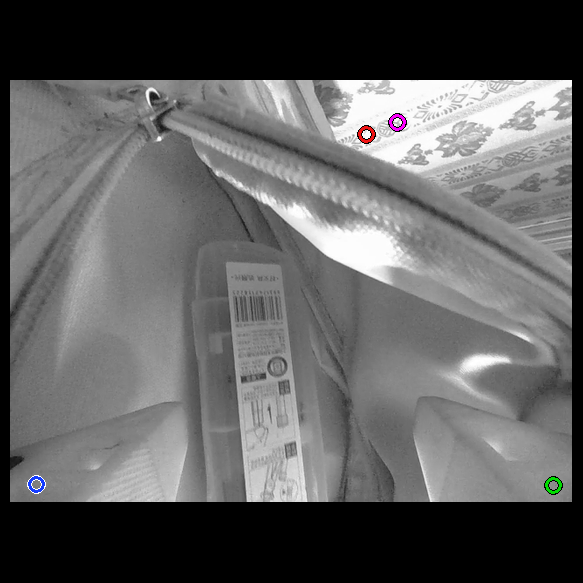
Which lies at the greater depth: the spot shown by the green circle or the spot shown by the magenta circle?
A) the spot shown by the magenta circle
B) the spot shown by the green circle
A)
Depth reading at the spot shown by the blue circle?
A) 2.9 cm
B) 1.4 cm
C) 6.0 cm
C)
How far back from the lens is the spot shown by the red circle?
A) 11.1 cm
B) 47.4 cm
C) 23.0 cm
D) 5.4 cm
B)
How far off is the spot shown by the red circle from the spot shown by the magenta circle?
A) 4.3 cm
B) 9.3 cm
A)
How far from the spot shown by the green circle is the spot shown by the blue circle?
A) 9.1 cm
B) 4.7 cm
A)
